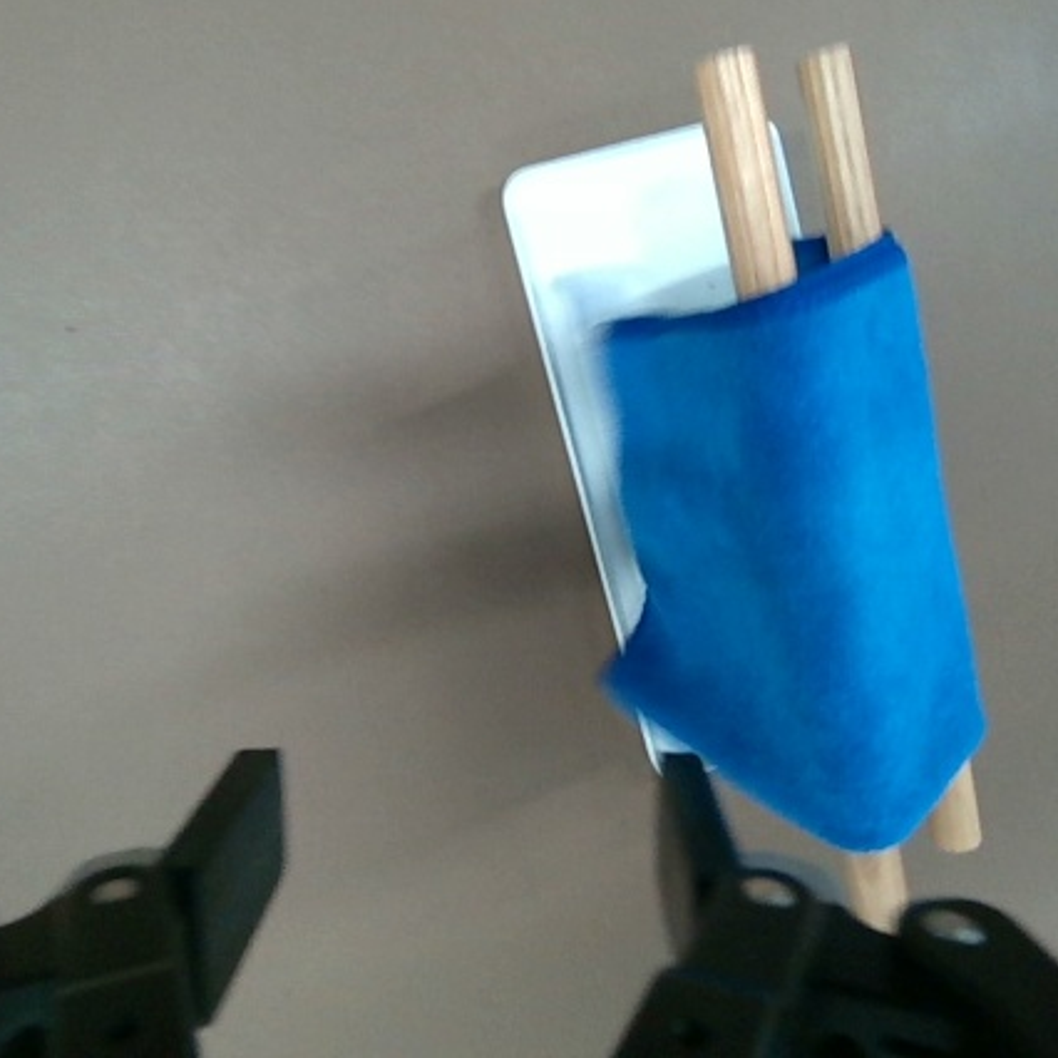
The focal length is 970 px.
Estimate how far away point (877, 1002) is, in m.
0.10
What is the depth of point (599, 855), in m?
0.38
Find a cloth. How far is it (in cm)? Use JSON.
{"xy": [800, 649], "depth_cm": 25.6}
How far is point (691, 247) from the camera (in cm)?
35.3
